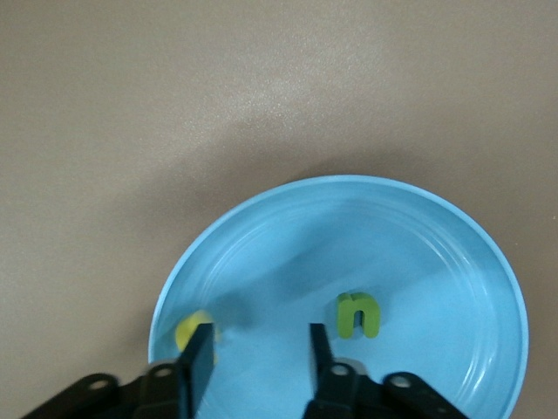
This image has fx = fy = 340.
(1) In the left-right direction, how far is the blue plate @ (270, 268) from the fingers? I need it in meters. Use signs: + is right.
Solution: 0.004
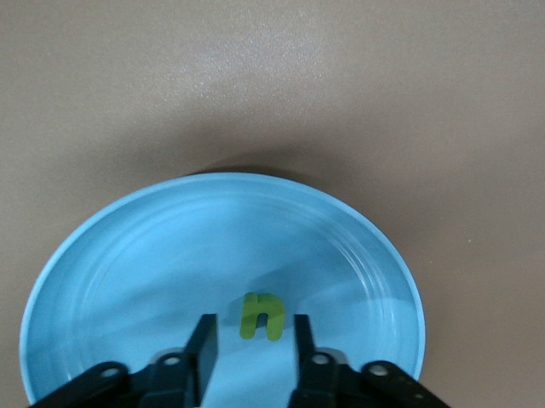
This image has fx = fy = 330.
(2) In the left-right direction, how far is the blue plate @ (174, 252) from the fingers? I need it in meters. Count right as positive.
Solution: -0.039
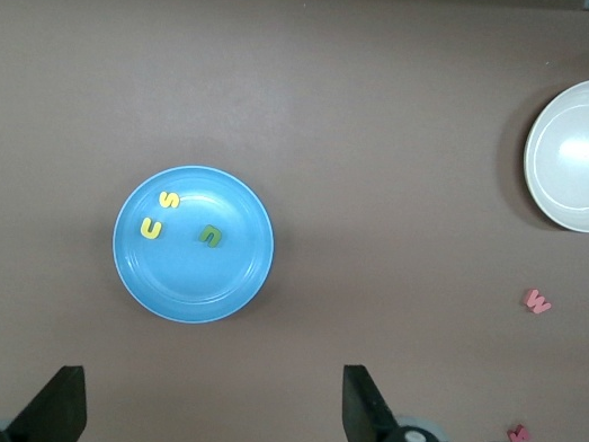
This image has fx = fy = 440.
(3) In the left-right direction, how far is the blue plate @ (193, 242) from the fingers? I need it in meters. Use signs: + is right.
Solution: -0.055
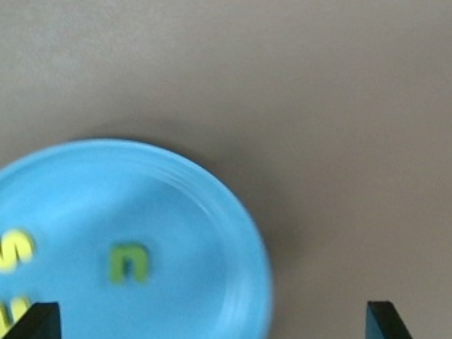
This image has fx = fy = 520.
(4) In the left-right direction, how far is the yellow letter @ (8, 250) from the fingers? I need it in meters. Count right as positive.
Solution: -0.130
